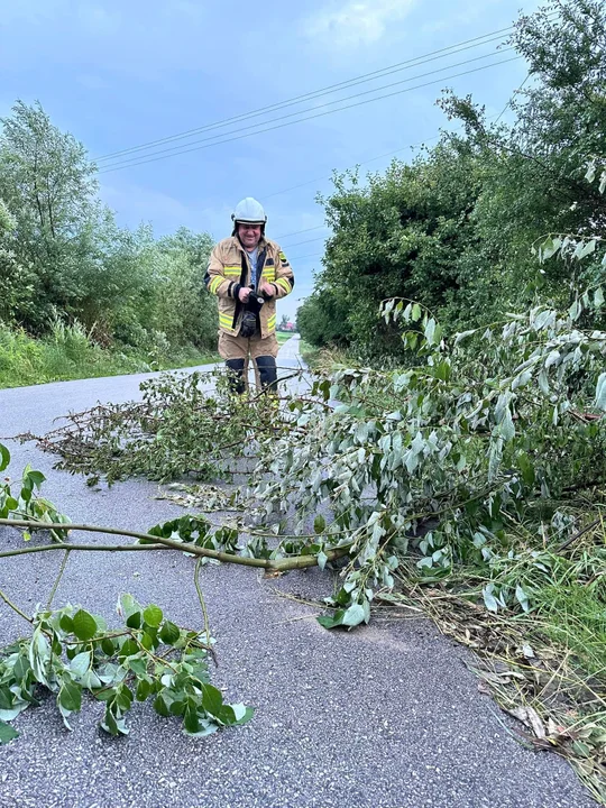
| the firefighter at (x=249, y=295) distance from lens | 4.407 m |
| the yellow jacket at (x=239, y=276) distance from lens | 4.542 m |
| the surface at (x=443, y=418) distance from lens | 2.305 m |
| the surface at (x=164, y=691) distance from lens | 1.648 m |
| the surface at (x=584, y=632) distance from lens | 1.892 m |
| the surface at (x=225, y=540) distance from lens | 2.322 m |
